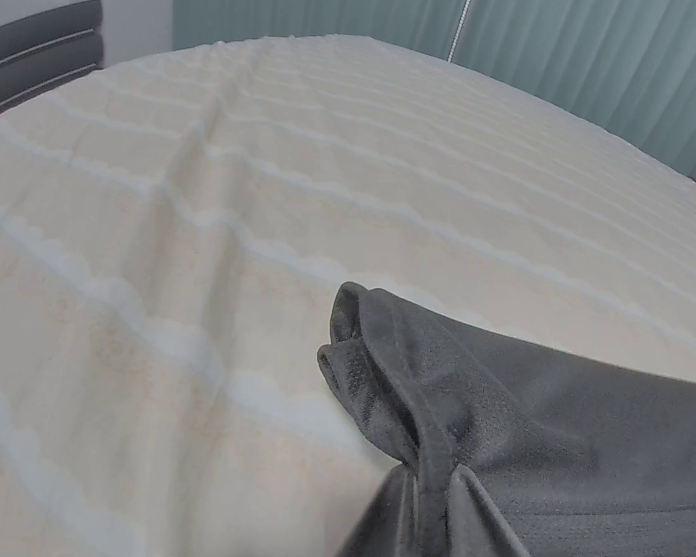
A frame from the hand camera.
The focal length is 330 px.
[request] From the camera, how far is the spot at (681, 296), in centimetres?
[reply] Roughly 21.6 centimetres.
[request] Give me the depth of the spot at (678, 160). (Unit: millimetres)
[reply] Roughly 1016 millimetres.
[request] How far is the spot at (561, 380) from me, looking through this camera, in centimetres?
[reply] Roughly 13.0 centimetres.
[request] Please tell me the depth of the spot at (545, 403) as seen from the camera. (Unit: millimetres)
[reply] Roughly 122 millimetres.
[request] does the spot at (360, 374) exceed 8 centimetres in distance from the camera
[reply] Yes.
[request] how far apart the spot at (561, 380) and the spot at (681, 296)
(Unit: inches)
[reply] Roughly 9.6 inches.
